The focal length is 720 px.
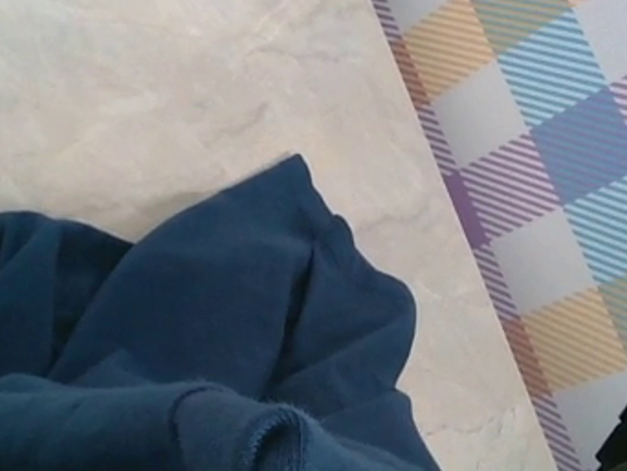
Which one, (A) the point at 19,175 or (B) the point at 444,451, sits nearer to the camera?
(A) the point at 19,175

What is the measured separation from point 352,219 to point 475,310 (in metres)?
0.172

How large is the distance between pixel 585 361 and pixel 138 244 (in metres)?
0.522

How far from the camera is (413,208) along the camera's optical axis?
68.6 cm

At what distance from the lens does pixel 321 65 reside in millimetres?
674

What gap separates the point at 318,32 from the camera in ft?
2.280

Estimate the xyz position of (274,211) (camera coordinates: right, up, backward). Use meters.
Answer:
(-0.028, 0.016, -0.518)

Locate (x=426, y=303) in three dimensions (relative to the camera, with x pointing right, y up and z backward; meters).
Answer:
(0.098, -0.060, -0.631)

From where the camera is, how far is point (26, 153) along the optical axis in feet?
1.308

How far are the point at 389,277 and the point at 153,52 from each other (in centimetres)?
24.1

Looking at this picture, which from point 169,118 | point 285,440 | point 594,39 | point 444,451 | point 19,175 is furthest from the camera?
point 594,39

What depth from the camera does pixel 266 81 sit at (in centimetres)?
59.8

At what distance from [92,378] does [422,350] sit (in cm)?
33.4

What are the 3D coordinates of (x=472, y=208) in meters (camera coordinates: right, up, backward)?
(0.176, 0.029, -0.816)

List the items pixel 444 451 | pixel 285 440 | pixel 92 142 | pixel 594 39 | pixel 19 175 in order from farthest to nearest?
pixel 594 39 → pixel 444 451 → pixel 92 142 → pixel 19 175 → pixel 285 440

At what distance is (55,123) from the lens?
1.388 feet

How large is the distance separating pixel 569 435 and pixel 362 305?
1.168 feet

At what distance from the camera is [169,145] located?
0.485m

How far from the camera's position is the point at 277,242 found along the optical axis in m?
0.489

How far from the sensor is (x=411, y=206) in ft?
2.240

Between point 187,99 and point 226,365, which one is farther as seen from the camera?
point 187,99

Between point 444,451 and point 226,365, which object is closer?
point 226,365

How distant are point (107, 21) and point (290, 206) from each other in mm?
179
